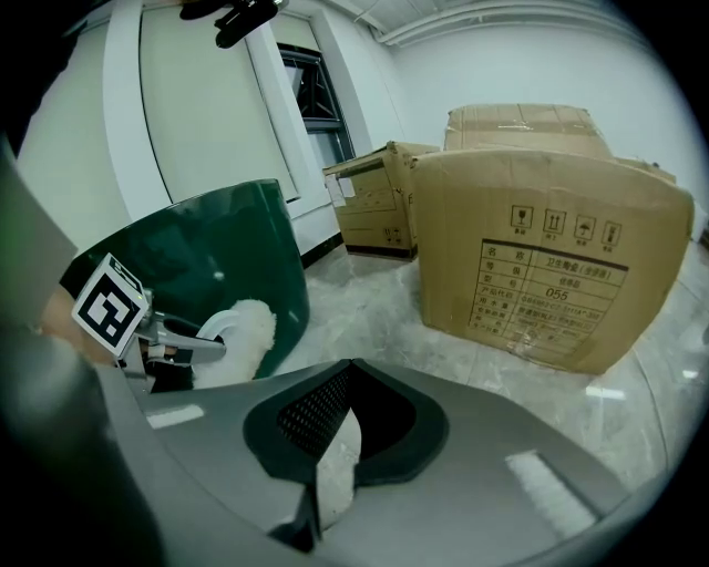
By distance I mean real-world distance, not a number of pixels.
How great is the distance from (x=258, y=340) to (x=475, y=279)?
397mm

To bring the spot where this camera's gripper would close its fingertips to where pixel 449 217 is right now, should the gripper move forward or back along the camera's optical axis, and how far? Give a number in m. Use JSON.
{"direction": "forward", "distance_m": 0.153}

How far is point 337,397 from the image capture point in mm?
91

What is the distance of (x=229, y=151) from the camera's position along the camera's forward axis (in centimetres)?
72.0

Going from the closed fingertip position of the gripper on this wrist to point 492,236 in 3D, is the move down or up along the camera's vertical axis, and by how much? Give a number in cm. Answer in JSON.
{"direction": "up", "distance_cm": 12.6}

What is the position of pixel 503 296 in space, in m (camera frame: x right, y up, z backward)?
(0.292, -0.029, -0.260)

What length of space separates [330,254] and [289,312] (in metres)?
0.728

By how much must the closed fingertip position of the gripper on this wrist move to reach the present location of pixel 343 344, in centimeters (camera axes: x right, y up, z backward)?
(-2.0, -15.0, -40.8)

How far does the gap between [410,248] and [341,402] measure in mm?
762

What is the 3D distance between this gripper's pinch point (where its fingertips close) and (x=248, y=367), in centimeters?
19.0

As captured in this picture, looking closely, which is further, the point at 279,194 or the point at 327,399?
the point at 279,194

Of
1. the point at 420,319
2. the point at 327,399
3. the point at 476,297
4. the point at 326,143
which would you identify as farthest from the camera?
the point at 326,143

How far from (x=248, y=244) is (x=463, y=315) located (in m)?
0.533

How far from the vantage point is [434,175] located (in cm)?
23.5

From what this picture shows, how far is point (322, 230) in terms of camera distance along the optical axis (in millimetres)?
1142

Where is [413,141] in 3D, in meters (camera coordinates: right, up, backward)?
(0.841, 1.919, -1.832)

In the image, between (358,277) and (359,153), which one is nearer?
(358,277)

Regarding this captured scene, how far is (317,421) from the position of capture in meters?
0.074

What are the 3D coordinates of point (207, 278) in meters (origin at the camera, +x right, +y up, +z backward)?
(-0.284, 0.005, -0.270)

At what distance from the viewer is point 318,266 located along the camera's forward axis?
3.500ft

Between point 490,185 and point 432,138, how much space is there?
271.2 cm

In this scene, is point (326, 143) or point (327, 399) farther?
point (326, 143)

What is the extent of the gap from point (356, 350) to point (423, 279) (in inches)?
11.19

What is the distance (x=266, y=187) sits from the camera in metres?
0.366

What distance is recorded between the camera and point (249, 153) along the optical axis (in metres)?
0.809

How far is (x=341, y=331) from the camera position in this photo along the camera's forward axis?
0.563 meters

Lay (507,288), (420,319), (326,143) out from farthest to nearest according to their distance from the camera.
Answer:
1. (326,143)
2. (420,319)
3. (507,288)
